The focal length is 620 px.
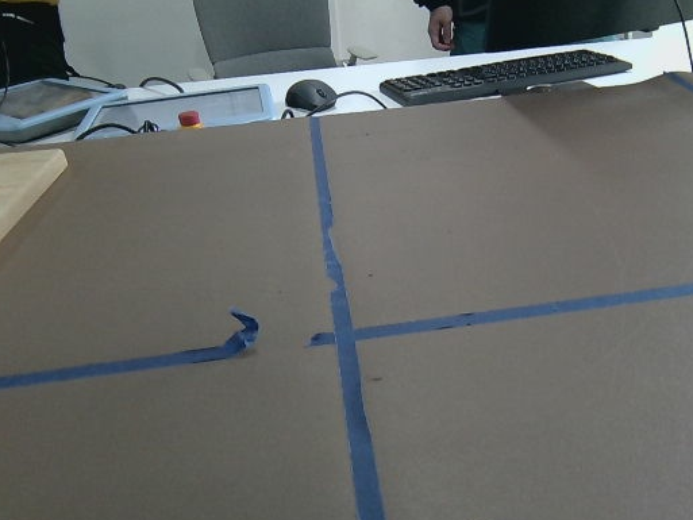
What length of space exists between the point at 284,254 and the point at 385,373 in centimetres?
13.9

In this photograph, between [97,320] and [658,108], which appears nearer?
[97,320]

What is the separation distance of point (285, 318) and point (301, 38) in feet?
6.362

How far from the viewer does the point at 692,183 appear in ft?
1.480

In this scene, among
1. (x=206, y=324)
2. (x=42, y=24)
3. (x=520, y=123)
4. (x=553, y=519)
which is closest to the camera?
(x=553, y=519)

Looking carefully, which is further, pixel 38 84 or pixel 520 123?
pixel 38 84

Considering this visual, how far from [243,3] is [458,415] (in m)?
2.012

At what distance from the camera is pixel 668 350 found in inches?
11.50

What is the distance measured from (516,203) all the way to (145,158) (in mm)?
349

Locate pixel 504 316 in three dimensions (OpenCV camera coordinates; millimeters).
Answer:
(84, 30, 328)

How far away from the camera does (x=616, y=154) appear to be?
0.513m

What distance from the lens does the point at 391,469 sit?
0.809ft

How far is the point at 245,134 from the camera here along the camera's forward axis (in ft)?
2.092

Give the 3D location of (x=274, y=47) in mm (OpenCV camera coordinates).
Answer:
(-238, -709, 2110)

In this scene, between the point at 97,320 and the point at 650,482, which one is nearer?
the point at 650,482

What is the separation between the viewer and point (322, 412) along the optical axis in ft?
0.913

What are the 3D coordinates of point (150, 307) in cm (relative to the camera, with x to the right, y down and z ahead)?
(-11.3, 2.7, 36.8)

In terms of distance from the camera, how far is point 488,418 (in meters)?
0.266

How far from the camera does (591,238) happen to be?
0.394 meters

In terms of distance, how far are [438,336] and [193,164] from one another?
340mm

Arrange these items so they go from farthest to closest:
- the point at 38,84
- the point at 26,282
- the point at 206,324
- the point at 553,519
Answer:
the point at 38,84, the point at 26,282, the point at 206,324, the point at 553,519

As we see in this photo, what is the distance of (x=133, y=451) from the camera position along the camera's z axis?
0.269 m

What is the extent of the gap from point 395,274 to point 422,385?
101 mm
